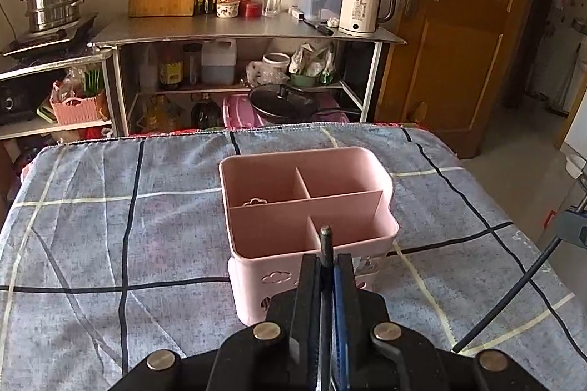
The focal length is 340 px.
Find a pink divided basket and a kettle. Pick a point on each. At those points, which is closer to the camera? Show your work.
Pink divided basket: pixel (347, 196), depth ≈ 31.0 cm
Kettle: pixel (359, 16), depth ≈ 118.5 cm
Depths: 31.0 < 118.5
Closer: pink divided basket
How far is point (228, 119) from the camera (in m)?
1.384
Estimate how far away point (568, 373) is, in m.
0.280
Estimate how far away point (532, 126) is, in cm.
276.7
